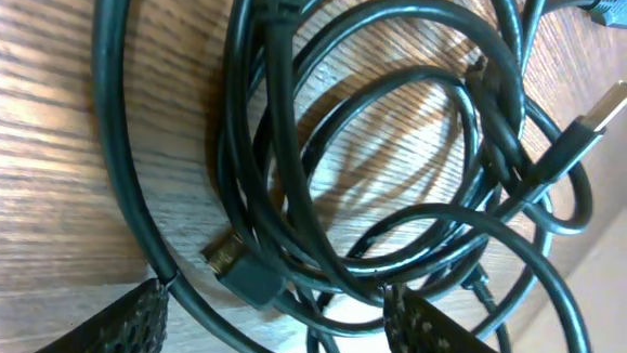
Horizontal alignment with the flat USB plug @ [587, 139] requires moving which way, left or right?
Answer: right
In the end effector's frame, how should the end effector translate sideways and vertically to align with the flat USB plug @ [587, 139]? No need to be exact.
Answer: right 9 cm, then up 4 cm
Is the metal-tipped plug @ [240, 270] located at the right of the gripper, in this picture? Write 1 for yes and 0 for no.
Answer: 0
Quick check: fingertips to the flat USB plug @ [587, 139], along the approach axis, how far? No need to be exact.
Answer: 3 cm
